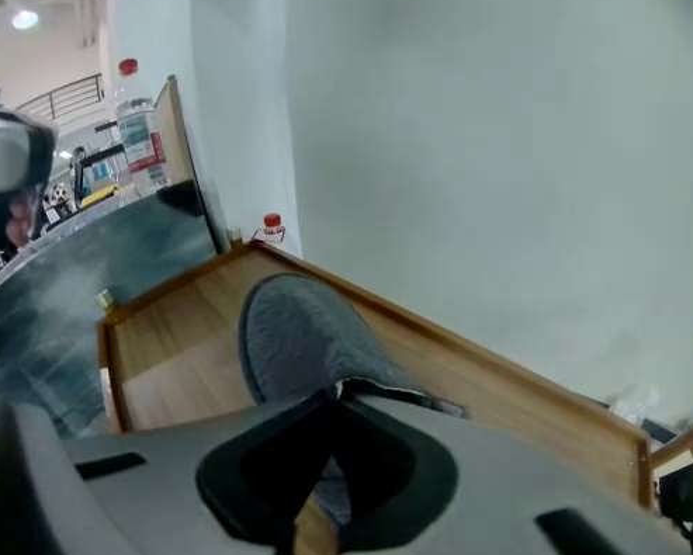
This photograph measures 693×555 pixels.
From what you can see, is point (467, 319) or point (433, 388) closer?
point (433, 388)

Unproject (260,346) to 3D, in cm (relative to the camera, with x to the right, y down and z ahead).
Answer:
(-6.0, 4.8, 13.6)

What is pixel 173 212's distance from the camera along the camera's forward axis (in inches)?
10.69

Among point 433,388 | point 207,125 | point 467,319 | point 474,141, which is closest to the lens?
point 433,388

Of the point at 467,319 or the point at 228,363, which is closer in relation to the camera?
the point at 228,363

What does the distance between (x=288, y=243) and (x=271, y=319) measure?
1.135ft

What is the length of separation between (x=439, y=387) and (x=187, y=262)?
42.0cm

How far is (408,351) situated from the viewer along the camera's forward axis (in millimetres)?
211

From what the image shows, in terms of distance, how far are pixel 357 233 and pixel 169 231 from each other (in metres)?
0.338

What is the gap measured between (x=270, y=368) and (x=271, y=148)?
1.375 ft

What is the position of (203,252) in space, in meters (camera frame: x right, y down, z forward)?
(-0.263, -0.049, 0.340)

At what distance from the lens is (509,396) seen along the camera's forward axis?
16.3 centimetres

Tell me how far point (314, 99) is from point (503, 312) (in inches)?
19.67

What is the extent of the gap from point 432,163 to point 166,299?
17.56 inches

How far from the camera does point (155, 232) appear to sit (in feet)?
0.844

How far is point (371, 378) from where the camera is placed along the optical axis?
111 millimetres

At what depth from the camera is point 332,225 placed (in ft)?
1.429

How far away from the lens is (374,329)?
234 millimetres

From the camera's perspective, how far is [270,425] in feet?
0.216

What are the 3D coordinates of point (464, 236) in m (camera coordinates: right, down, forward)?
(0.184, -0.064, 0.308)

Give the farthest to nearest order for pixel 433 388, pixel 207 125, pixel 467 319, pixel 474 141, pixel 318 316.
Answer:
pixel 467 319 > pixel 207 125 > pixel 474 141 > pixel 433 388 > pixel 318 316

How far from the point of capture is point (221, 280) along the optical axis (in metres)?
0.294

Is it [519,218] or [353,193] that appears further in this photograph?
[353,193]
